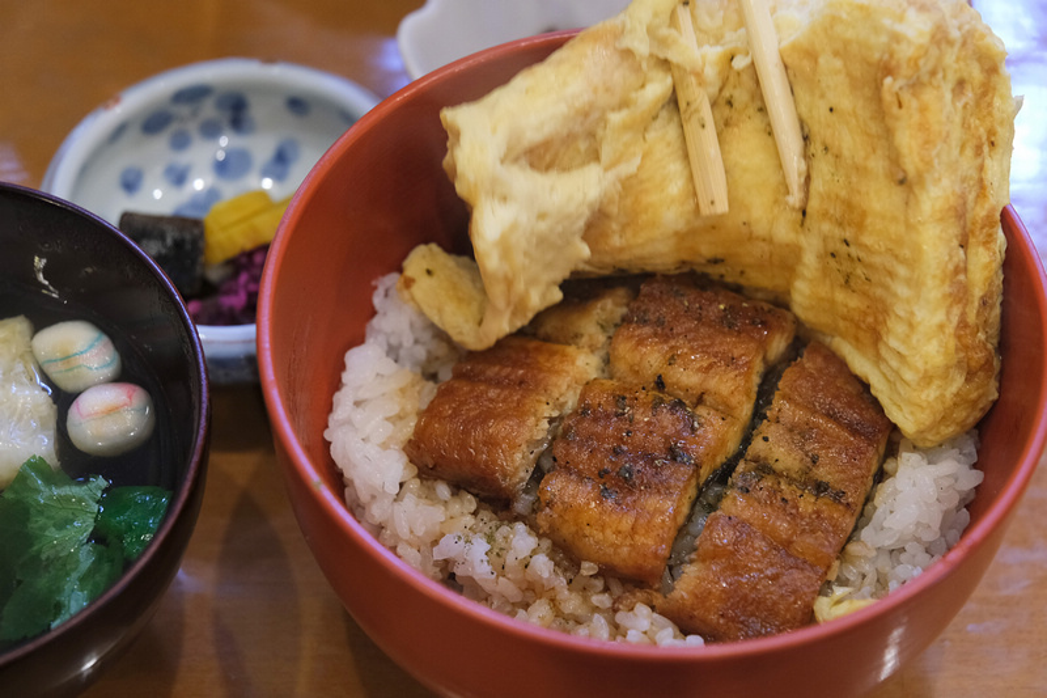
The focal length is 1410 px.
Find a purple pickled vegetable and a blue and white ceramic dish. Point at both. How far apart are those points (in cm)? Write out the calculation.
Purple pickled vegetable: pixel (233, 292), depth ≈ 31.4 cm
Blue and white ceramic dish: pixel (207, 155), depth ≈ 33.8 cm
Difference across the image ≈ 3.6 cm
Depth difference = 33.8 − 31.4 = 2.4 cm
Straight-line distance = √(difference across the image² + depth difference²) = √(3.6² + 2.4²) = 4.3 cm
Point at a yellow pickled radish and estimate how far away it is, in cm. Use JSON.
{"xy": [241, 225], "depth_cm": 31.7}
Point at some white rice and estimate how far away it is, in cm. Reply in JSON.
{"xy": [529, 557], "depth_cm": 24.4}
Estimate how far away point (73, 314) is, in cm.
26.7
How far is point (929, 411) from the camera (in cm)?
23.9
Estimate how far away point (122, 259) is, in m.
0.251
